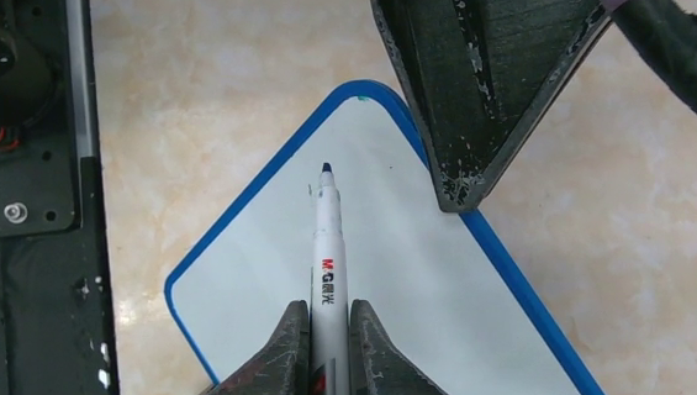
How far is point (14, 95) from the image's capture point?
320mm

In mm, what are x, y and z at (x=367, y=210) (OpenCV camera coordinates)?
(7, 6, 217)

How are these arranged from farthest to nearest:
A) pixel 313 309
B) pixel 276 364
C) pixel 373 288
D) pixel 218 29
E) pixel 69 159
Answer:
pixel 218 29, pixel 69 159, pixel 373 288, pixel 313 309, pixel 276 364

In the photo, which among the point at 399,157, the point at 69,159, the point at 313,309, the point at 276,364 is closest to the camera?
the point at 276,364

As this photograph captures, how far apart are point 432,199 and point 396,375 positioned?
0.114 meters

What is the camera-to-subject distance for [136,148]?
0.364m

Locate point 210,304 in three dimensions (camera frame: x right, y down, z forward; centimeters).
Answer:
(-7.7, 6.0, 29.5)

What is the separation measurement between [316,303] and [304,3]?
11.91 inches

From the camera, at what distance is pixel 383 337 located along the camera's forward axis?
4.24 inches

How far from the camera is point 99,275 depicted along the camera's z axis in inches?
13.62

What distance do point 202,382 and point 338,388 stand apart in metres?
0.266

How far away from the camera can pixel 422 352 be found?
0.706 feet

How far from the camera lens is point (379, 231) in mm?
216

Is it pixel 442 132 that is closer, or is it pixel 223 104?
pixel 442 132

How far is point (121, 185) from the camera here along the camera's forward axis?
1.179 ft

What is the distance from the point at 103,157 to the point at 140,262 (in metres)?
0.076

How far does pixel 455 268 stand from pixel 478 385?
0.049m

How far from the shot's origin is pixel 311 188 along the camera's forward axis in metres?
0.233

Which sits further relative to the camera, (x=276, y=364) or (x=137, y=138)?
(x=137, y=138)

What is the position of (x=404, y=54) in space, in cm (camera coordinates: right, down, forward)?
(1.6, -4.2, 16.2)

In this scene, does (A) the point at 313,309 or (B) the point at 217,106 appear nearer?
(A) the point at 313,309

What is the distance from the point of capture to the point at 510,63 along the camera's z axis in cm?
15.1

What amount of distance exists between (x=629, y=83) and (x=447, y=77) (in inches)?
11.38
